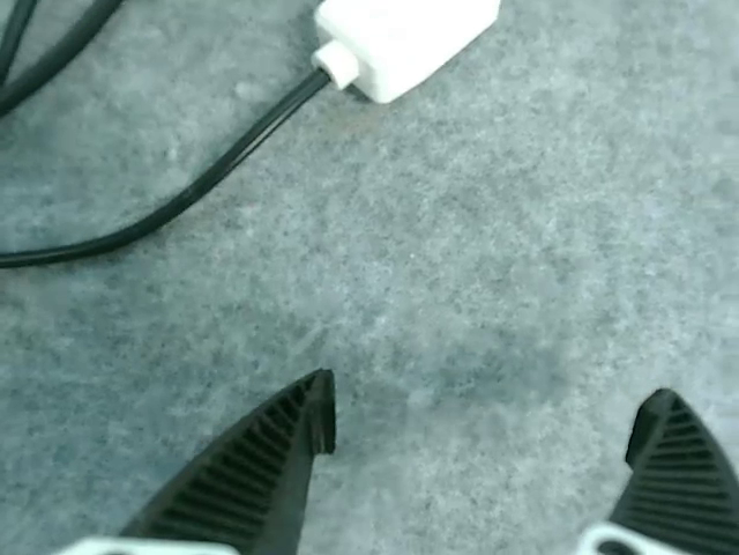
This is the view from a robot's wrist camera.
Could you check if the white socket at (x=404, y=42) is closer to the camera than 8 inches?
yes
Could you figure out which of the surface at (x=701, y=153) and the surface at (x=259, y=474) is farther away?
surface at (x=701, y=153)
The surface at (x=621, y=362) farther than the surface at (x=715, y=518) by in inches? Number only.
2.4
